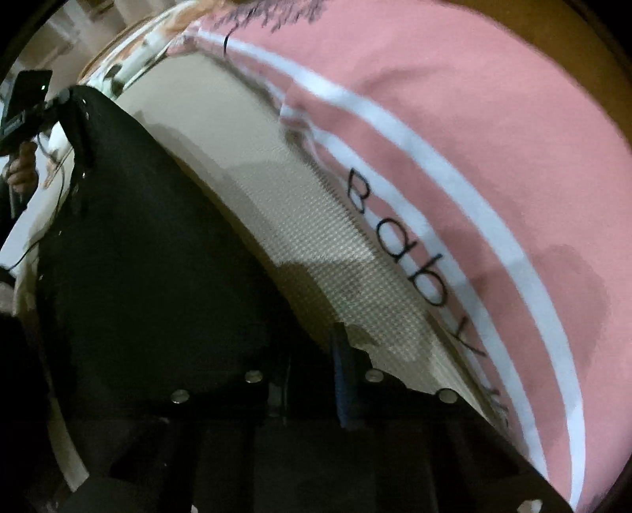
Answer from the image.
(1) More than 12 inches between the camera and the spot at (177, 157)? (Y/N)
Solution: N
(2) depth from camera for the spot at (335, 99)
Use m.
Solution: 0.087 metres or so.
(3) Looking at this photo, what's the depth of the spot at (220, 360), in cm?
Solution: It's about 12.7 centimetres away.
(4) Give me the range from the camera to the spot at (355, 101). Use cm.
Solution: Looks like 8.2 centimetres.
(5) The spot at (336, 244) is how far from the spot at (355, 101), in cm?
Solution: They're about 8.4 centimetres apart.
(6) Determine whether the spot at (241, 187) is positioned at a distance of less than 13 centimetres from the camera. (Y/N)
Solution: N
